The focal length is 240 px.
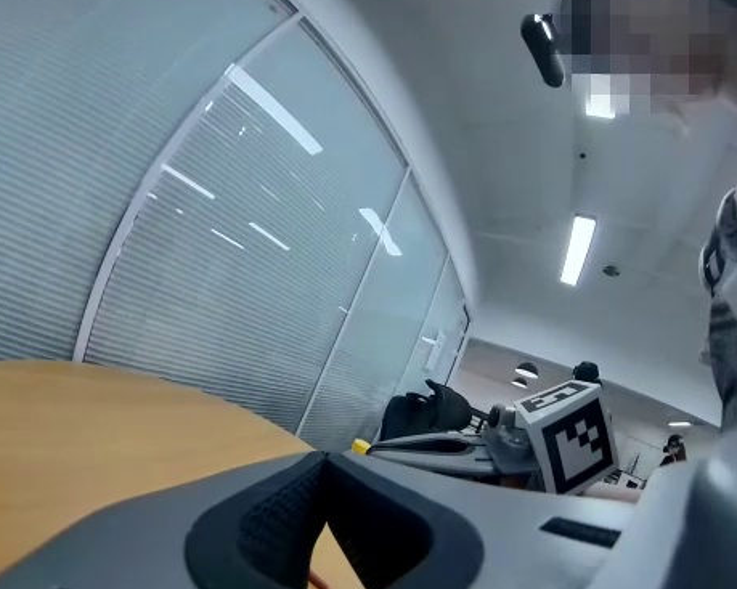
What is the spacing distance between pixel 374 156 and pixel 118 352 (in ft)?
5.050

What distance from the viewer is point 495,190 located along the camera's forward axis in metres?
2.775

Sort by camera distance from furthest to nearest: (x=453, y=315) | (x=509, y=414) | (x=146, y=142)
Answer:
(x=453, y=315) → (x=146, y=142) → (x=509, y=414)

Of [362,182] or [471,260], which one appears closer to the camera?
[362,182]

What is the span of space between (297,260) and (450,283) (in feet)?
6.901

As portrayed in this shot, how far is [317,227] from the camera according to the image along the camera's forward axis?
43.90 inches

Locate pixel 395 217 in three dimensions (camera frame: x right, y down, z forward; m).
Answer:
(0.186, -0.512, 1.629)

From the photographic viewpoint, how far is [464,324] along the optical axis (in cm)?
376.3

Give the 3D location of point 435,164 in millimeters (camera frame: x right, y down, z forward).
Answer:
(575, -1082, 1966)

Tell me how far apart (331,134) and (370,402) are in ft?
5.882

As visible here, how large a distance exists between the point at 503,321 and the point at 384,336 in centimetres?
295.9

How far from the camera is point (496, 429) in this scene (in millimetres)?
186

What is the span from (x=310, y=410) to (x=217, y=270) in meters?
0.939

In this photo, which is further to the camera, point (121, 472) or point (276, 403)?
point (276, 403)

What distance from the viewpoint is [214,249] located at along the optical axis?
0.750m

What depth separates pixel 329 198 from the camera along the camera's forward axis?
114.9cm

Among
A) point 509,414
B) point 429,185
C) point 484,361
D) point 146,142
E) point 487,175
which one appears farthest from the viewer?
point 484,361

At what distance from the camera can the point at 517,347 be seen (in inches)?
142.00

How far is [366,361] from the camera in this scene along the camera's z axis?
165.0 centimetres

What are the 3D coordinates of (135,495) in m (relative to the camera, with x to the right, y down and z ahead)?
(-0.339, 0.290, 0.179)

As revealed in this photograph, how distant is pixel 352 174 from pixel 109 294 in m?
1.189

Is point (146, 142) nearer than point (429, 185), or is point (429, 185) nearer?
point (146, 142)

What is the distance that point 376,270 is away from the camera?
1551mm
